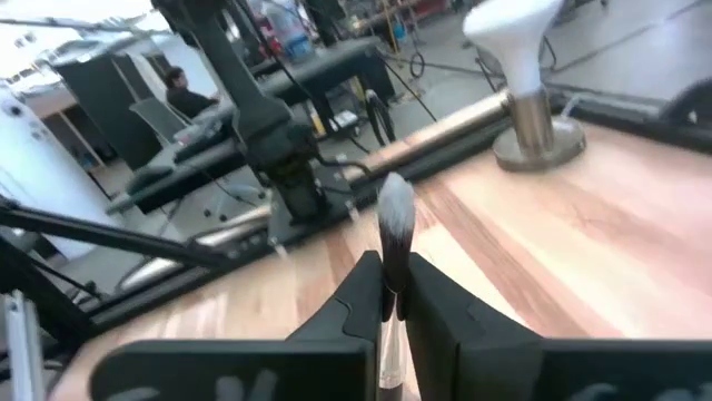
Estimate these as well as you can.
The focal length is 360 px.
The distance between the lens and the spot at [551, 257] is 11.4 inches.
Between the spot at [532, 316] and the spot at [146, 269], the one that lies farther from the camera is the spot at [146, 269].
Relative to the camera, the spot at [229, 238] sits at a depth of 20.4 inches.
